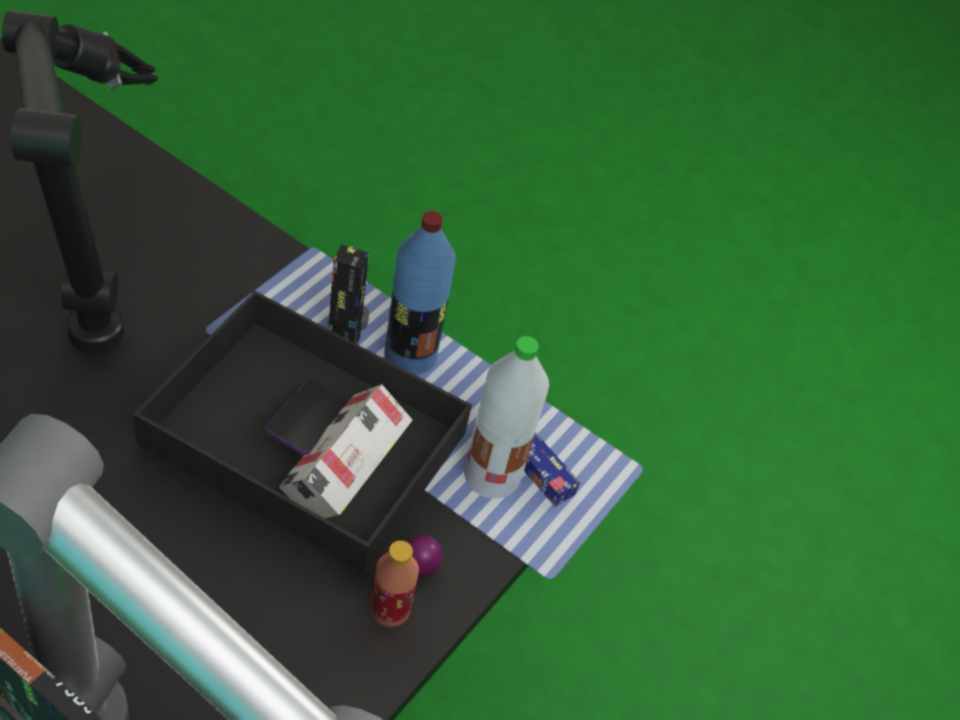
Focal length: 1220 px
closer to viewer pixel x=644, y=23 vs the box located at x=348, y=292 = The box located at x=348, y=292.
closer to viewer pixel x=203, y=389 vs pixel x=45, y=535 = Pixel x=45, y=535.
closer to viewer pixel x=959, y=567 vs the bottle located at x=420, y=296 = The bottle located at x=420, y=296.
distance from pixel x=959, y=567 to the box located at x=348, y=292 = 1.7m.
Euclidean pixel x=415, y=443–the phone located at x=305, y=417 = 0.2m.
